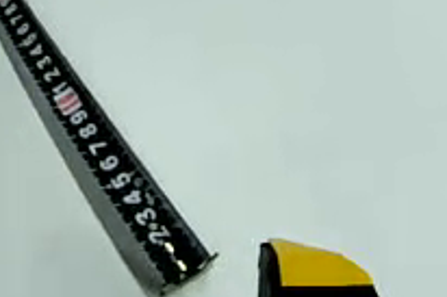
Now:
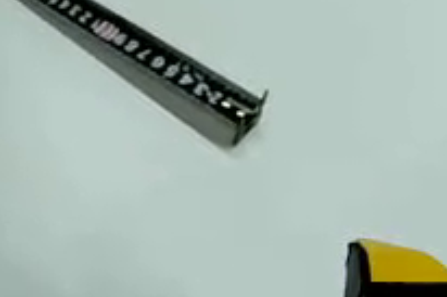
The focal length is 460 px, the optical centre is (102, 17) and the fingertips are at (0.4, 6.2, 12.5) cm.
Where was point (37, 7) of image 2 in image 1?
[9, 45]
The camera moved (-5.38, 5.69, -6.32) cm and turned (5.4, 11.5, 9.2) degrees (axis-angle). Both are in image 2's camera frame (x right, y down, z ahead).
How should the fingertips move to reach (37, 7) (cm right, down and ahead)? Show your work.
In image 1: (9, 45)
Lens distortion: small
Without the rotation = (9, 45) rotated by (-5.4, -11.5, -9.2) degrees = (-84, 116)
Shift in x = -84 - 37 = -121 px
Pixels from centre = -84 - 102 = -186 px
Depth = (focal length * move right - pixels from centre * move ahead) / shift = (460 * (-5.38) - (-186) * (-6.32)) / (-121) = (-2474.8 - 1175.52) / (-121) = -3650.32 / (-121) = 30.2 cm
Right of the camera = (x - centre x) * depth / focal length = (37 - 102) * 30.2 / 460 = -4.3 cm
Down from the camera = (y - centre y) * depth / focal length = (7 - 17) * 30.2 / 460 = -0.7 cm
Offset = (right, down, depth) - fingertips = (-4.3, -0.7, 30.2) - (0.4, 6.2, 12.5) = (-4.7, -6.9, 17.7) cm
Between the fingers? no
